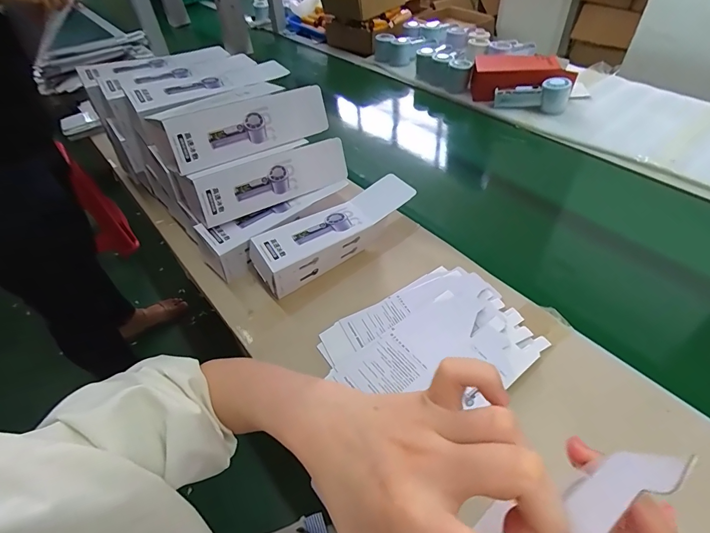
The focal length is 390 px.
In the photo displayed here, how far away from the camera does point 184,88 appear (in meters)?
0.590

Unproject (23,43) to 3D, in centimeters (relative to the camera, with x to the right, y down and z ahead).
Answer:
(-57.4, -38.6, 67.7)

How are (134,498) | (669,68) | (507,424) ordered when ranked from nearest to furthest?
(507,424) < (134,498) < (669,68)

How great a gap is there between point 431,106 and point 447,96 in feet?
0.184

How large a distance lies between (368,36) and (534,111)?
1.970 ft

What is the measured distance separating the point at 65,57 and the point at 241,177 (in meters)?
1.006

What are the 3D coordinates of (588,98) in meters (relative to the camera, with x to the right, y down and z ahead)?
(0.557, -0.402, 0.933)

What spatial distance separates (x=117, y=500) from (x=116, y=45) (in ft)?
4.292

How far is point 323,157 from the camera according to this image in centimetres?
63.2

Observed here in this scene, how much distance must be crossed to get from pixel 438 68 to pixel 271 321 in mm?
817

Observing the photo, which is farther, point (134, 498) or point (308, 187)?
point (308, 187)

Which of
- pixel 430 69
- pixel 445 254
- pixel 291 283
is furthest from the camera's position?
pixel 430 69

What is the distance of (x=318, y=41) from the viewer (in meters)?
1.402

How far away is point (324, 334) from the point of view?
1.687 ft

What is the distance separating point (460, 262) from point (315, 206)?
23.9 centimetres

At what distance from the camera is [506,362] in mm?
462

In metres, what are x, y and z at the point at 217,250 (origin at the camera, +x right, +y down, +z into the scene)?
(-0.192, -0.022, 0.543)

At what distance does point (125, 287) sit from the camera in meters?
1.798

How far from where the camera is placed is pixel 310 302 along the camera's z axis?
0.557 m

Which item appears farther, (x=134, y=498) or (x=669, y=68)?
(x=669, y=68)

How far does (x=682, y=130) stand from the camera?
0.827 metres

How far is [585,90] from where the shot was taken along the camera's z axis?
3.148 ft

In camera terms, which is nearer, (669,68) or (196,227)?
(196,227)
